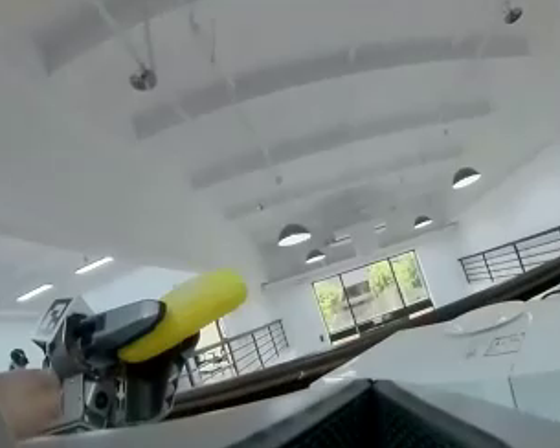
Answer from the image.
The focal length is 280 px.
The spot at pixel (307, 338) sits 6.68 meters from the camera.
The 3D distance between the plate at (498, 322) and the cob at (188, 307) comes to 0.44 meters.
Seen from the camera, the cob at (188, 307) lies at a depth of 0.29 meters.
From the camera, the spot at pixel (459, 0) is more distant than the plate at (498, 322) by 1.79 meters.
